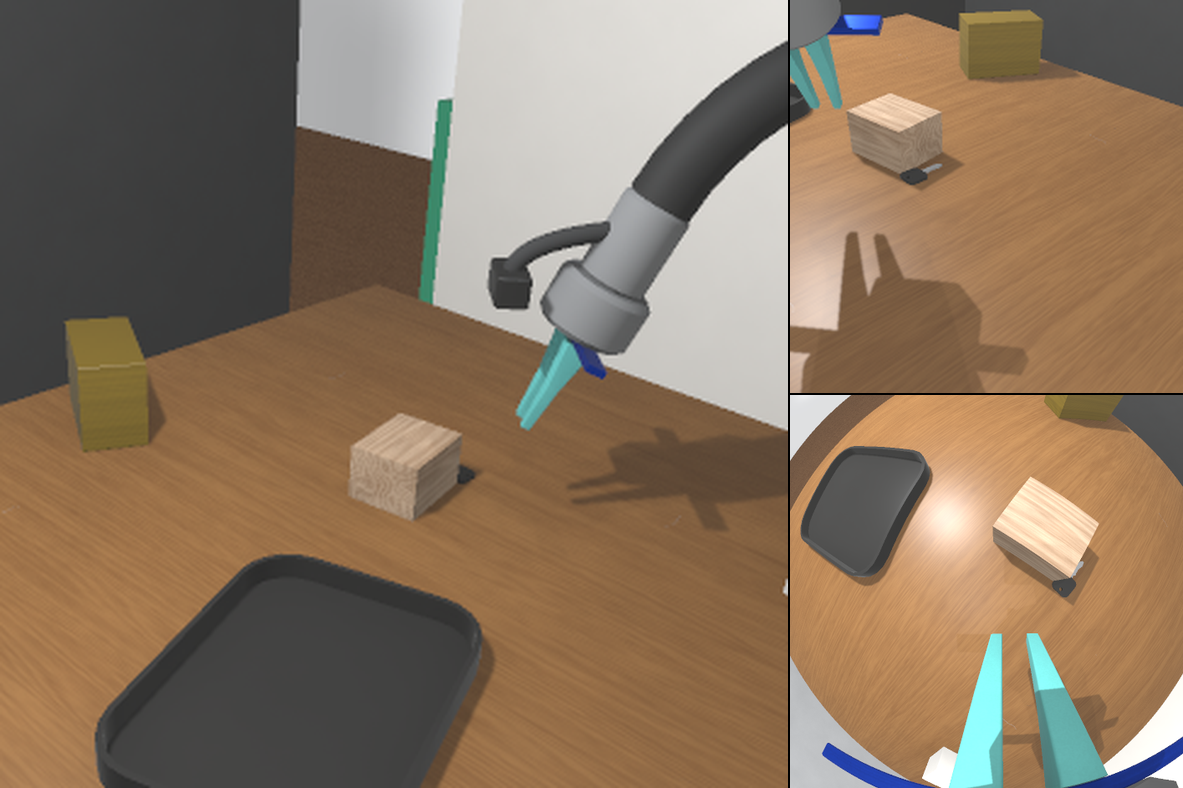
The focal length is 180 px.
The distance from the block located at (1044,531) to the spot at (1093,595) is 10.1cm.
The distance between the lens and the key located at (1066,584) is 17.8cm.
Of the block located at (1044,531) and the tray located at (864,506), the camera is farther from the tray.
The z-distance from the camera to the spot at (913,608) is 19.0cm.
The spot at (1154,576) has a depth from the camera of 17.4cm.
